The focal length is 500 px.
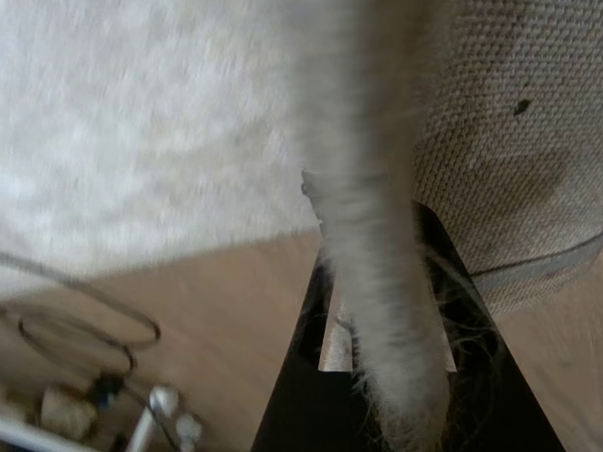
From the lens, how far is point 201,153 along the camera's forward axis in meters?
0.45

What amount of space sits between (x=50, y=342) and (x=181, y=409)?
0.31 metres

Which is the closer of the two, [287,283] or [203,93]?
[203,93]

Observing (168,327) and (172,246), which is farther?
(168,327)

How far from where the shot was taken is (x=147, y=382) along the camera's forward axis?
104.4 cm

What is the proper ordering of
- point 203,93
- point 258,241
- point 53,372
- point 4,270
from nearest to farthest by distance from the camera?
point 203,93
point 258,241
point 4,270
point 53,372

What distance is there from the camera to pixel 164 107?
1.374ft

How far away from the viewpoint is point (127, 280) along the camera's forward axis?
690mm

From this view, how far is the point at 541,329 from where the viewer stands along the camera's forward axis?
1.718ft

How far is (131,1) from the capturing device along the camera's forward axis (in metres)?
0.35

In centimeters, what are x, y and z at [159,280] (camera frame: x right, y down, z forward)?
(-18.1, 7.2, 67.0)

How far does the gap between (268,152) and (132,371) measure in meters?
0.74

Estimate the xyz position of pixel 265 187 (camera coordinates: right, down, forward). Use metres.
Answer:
(-0.031, -0.034, 0.462)

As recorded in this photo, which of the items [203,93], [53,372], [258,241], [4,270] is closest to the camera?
[203,93]

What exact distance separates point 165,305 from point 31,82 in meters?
0.37

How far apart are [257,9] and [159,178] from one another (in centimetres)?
21.9

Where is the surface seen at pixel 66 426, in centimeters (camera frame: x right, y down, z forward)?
(-58.5, 50.4, 129.7)

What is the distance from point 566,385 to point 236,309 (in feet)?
1.43

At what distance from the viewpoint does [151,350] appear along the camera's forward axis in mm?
895

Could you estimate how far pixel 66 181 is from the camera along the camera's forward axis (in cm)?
54.2

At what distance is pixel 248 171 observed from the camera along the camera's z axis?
451 millimetres

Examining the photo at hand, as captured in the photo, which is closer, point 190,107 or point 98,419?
point 190,107

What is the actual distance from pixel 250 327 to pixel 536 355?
1.225 feet
